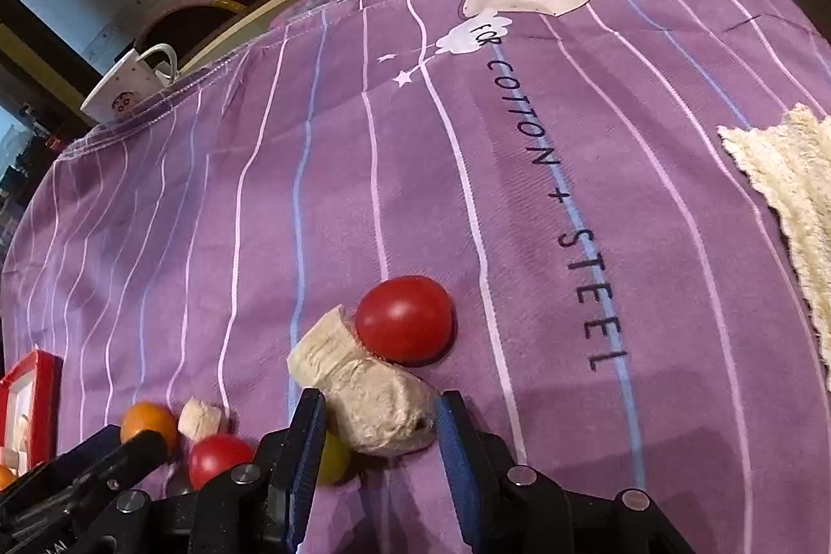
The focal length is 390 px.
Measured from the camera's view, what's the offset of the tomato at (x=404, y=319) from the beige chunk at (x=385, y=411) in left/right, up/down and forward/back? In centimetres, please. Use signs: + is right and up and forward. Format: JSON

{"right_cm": 0.6, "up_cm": 2.7, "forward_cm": 1.2}

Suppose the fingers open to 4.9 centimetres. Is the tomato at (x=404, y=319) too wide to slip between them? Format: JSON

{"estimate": false}

